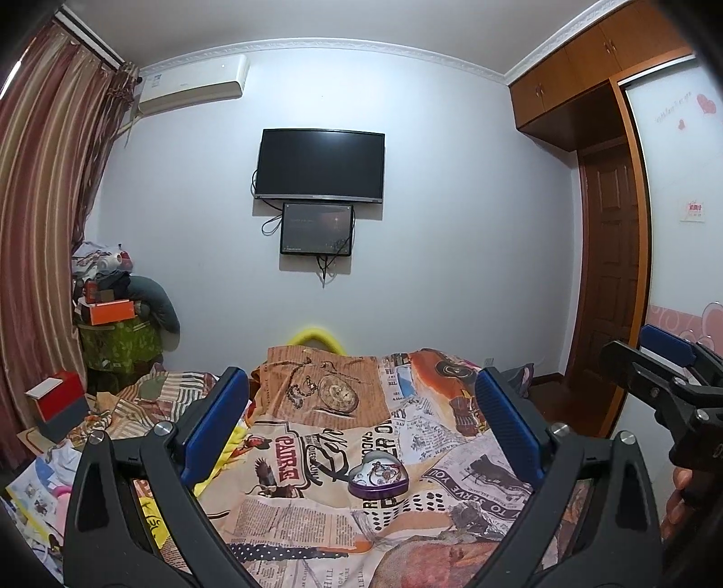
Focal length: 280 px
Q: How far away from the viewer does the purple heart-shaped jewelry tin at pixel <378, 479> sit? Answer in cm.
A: approximately 39 cm
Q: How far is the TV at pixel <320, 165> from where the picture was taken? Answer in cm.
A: approximately 146 cm
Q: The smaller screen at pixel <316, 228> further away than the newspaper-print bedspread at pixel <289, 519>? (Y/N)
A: Y
